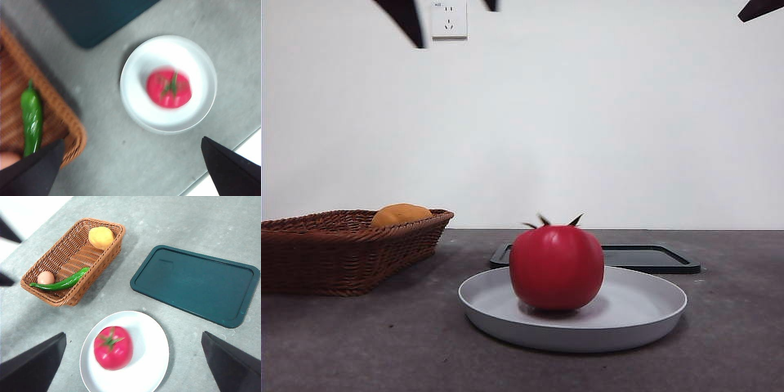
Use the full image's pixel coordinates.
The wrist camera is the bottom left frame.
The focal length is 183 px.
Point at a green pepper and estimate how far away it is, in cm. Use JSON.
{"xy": [61, 283], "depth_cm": 49.2}
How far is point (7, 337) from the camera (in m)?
0.49
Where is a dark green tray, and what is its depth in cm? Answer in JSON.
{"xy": [195, 283], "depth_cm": 43.1}
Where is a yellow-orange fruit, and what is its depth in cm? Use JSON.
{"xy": [101, 236], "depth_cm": 51.3}
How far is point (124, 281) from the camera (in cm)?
49.5
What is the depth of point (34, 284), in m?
0.48
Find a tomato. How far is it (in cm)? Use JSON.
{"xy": [113, 348], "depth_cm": 33.5}
